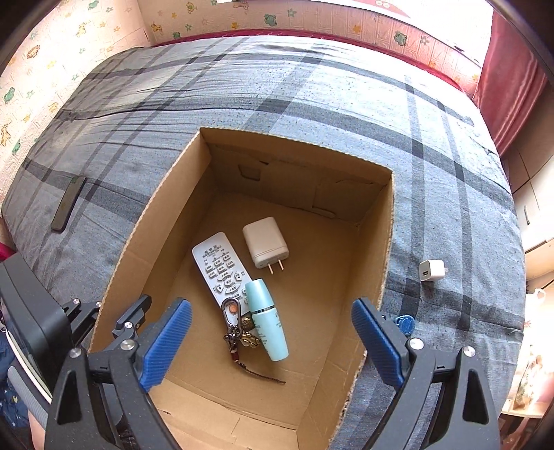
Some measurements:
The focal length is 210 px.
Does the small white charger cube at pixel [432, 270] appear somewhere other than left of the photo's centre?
yes
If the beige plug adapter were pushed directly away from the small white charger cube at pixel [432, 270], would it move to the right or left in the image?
left
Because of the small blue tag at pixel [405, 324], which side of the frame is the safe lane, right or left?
left
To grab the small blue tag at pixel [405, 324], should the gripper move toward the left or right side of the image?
right
